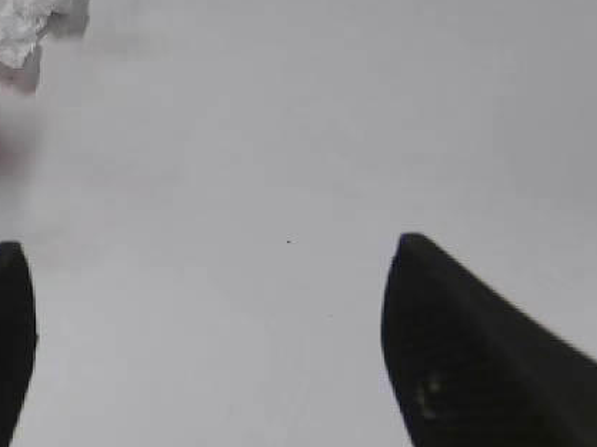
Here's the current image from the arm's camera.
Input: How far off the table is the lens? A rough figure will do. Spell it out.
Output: thirteen inches
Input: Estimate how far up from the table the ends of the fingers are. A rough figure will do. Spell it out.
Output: eight inches
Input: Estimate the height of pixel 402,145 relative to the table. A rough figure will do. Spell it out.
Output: zero inches
